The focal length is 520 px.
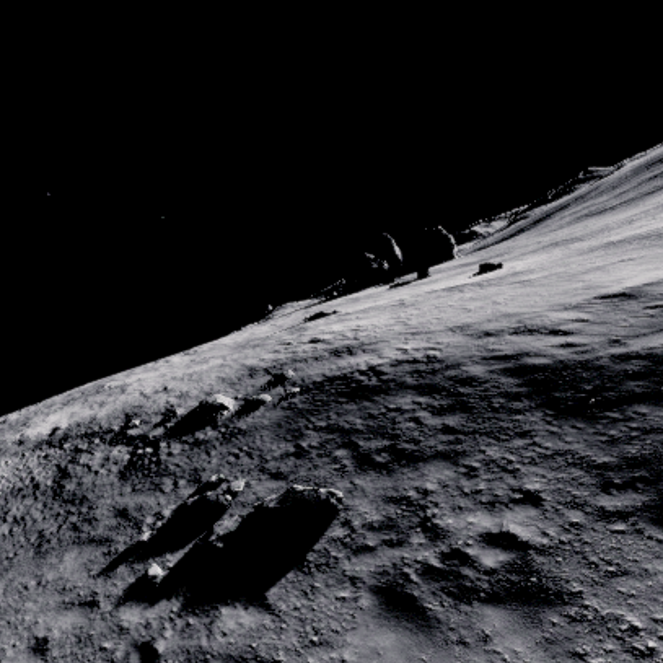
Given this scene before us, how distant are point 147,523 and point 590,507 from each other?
9.30 m

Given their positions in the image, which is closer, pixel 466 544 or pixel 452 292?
pixel 466 544

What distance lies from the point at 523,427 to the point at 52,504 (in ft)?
41.8

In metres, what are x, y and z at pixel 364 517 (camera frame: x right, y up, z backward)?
(0.61, -3.56, -9.61)

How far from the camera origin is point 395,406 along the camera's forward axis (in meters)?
14.1

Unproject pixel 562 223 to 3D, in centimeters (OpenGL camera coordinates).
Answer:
(3083, 1382, -7411)

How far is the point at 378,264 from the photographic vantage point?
149 ft

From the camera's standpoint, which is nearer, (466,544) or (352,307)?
(466,544)

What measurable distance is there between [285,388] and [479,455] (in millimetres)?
8989

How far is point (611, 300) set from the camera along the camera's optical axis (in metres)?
17.3

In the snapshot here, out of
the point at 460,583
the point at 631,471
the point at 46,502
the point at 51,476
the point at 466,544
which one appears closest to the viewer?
the point at 460,583

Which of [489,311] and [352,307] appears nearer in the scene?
[489,311]

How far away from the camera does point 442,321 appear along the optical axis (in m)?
20.9

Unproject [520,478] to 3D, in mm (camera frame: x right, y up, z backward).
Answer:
(3383, -2692, -9374)

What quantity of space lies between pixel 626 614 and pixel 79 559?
1052 cm

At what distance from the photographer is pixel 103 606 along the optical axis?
29.9 feet

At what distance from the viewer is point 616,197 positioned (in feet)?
249

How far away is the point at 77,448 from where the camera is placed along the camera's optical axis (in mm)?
18371

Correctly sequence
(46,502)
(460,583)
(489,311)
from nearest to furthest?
(460,583) < (46,502) < (489,311)

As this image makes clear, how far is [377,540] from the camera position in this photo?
29.0ft

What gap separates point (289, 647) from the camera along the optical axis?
23.3 feet

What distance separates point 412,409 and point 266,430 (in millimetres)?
4414

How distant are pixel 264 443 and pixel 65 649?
699 cm
